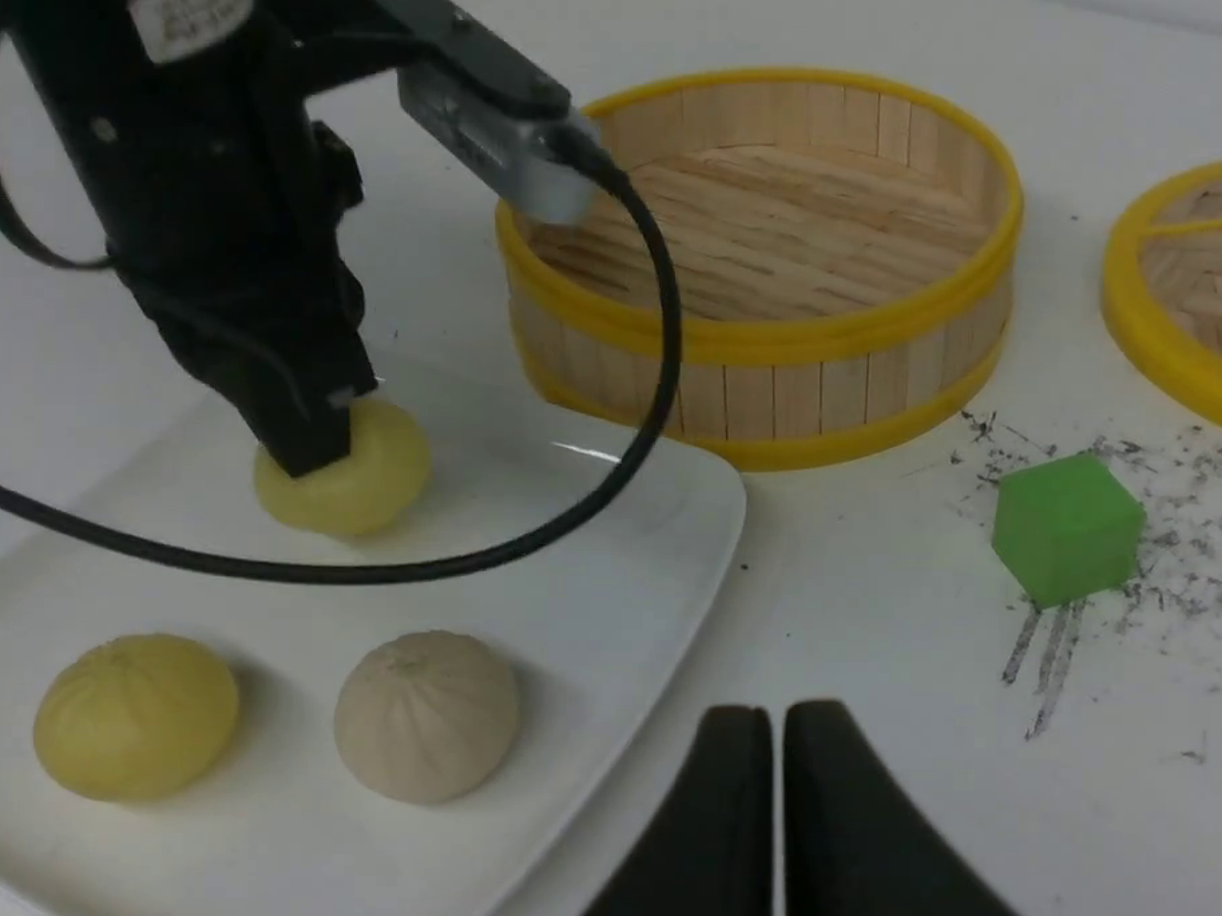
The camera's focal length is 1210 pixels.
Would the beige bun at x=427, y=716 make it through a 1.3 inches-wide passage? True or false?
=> False
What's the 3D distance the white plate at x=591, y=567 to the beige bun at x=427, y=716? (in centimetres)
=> 10.2
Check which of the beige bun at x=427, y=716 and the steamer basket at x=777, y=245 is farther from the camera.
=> steamer basket
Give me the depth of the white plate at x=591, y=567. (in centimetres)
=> 43.6
